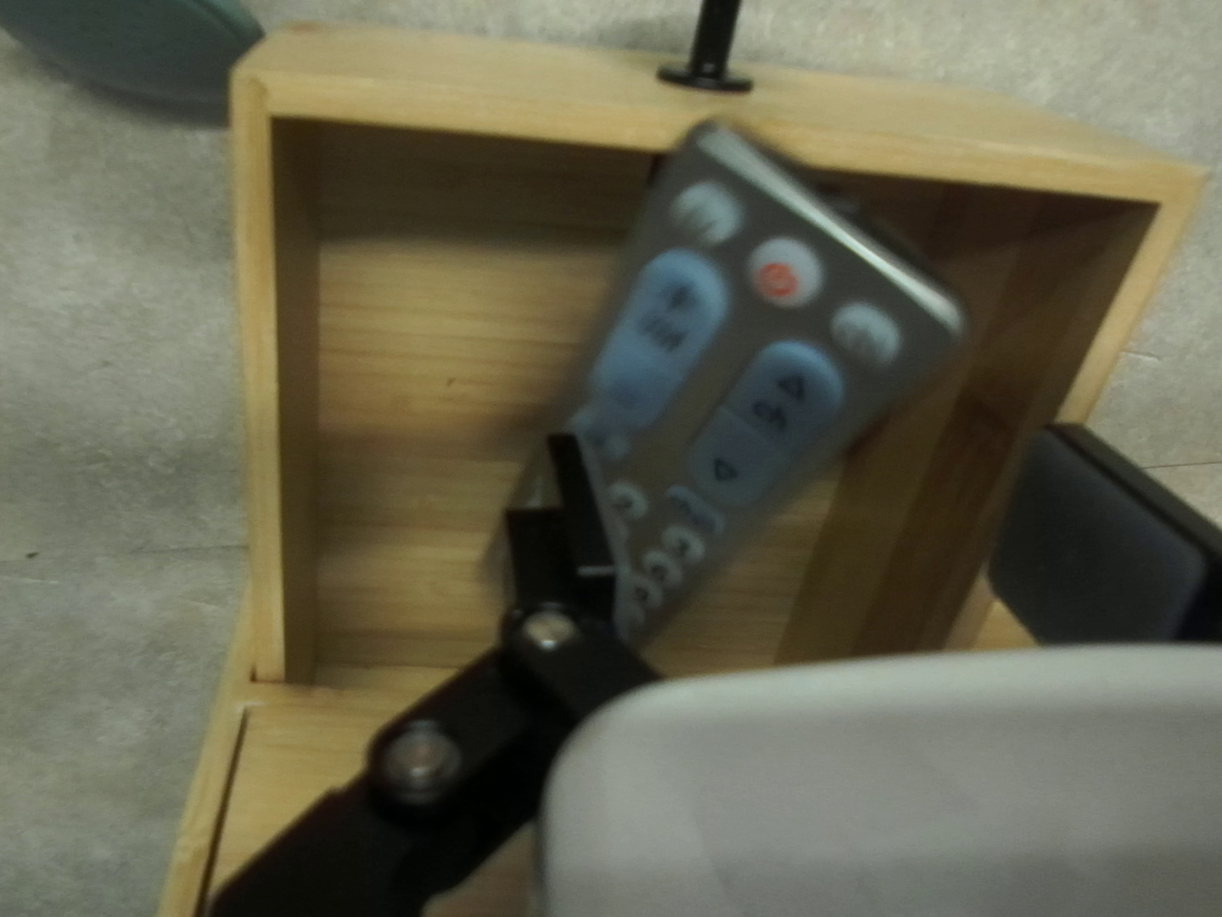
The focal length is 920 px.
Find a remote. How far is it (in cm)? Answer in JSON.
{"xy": [783, 319], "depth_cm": 14.6}
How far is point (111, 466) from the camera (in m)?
0.266
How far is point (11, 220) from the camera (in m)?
0.224
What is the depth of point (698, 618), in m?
0.275
